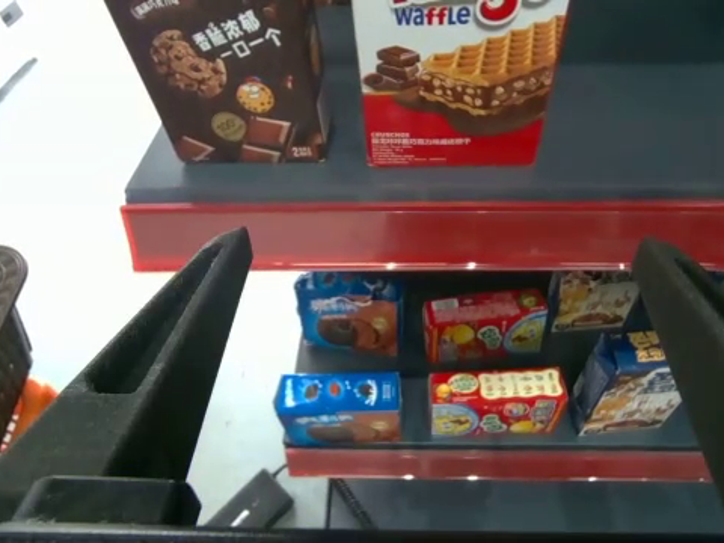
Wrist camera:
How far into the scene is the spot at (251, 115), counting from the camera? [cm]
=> 24.9 centimeters
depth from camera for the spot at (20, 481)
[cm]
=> 6.8 centimeters
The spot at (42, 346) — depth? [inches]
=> 45.3 inches
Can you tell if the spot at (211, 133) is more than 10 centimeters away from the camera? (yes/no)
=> Yes
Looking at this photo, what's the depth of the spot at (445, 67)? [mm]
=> 224 millimeters
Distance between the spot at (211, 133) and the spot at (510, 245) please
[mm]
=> 165 millimeters
